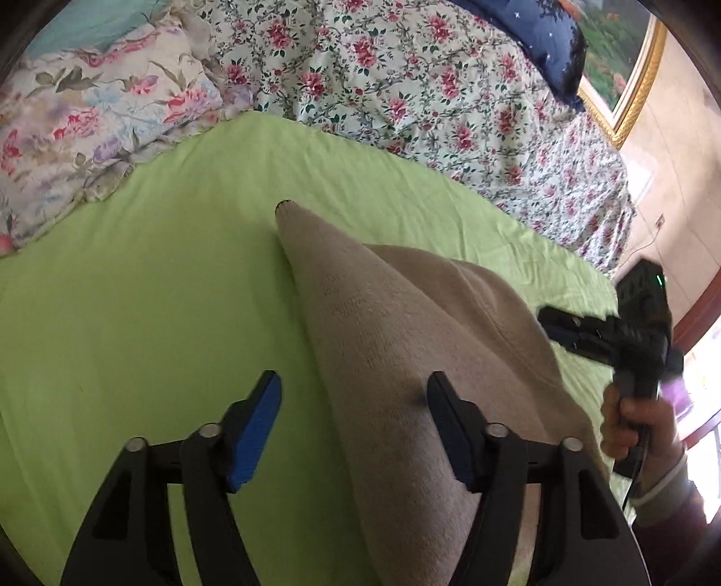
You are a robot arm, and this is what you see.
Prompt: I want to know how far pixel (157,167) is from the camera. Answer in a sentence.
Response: The depth of pixel (157,167) is 25 cm.

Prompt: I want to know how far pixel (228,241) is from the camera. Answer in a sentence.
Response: The depth of pixel (228,241) is 24 cm.

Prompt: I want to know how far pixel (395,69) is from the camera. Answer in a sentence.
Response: The depth of pixel (395,69) is 33 cm.

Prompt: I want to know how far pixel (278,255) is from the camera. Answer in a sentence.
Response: The depth of pixel (278,255) is 25 cm.

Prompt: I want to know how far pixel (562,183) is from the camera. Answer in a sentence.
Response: The depth of pixel (562,183) is 55 cm.

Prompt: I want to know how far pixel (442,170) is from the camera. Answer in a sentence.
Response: The depth of pixel (442,170) is 51 cm.

